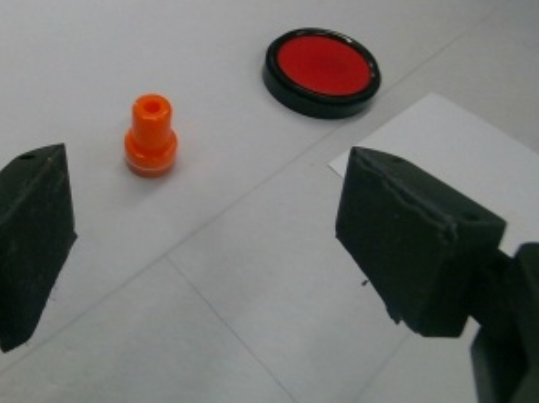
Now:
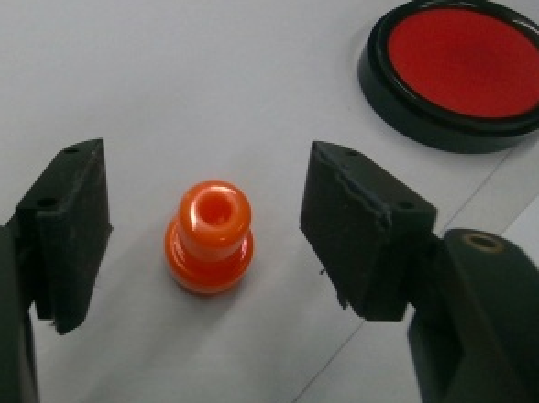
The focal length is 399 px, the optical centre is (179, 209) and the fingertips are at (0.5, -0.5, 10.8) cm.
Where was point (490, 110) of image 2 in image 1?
[340, 91]
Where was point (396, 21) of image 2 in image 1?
[279, 43]
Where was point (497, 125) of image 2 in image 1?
[345, 98]
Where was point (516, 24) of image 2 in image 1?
[349, 44]
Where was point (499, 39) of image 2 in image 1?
[341, 53]
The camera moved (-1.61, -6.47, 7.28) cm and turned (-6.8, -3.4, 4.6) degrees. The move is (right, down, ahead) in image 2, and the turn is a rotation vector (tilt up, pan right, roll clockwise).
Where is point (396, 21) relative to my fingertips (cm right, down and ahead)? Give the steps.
Same point in image 1: (279, 43)
Lens distortion: small
Corrected for the turn = (279, 43) rotated by (6.8, 3.4, -4.6) degrees = (295, -28)
Disparity in x = 295 − 396 = -101 px
Pixels from centre = 295 − 179 = 116 px
Depth = (focal length × move right − pixels from centre × move ahead) / disparity = (399 × (-1.61) − 116 × 7.28) / (-101) = (-642.39 − 844.48) / (-101) = -1486.87 / (-101) = 14.7 cm
Right of the camera = (x − centre x) × depth / focal length = (396 − 179) × 14.7 / 399 = 8.0 cm
Down from the camera = (y − centre y) × depth / focal length = (21 − 209) × 14.7 / 399 = -6.9 cm
Offset = (right, down, depth) − fingertips = (8.0, -6.9, 14.7) − (0.5, -0.5, 10.8) = (7.5, -6.4, 3.9) cm
Would the fingertips close on that exact spot? no
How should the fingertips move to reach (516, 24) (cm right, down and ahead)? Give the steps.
Same point in image 1: (349, 44)
Lens distortion: small
Corrected for the turn = (349, 44) rotated by (6.8, 3.4, -4.6) degrees = (372, -36)
Disparity in x = 372 − 516 = -144 px
Pixels from centre = 372 − 179 = 193 px
Depth = (focal length × move right − pixels from centre × move ahead) / disparity = (399 × (-1.61) − 193 × 7.28) / (-144) = (-642.39 − 1405.04) / (-144) = -2047.43 / (-144) = 14.2 cm
Right of the camera = (x − centre x) × depth / focal length = (516 − 179) × 14.2 / 399 = 12.0 cm
Down from the camera = (y − centre y) × depth / focal length = (24 − 209) × 14.2 / 399 = -6.6 cm
Offset = (right, down, depth) − fingertips = (12.0, -6.6, 14.2) − (0.5, -0.5, 10.8) = (11.5, -6.1, 3.4) cm
Would the fingertips close on that exact spot? no
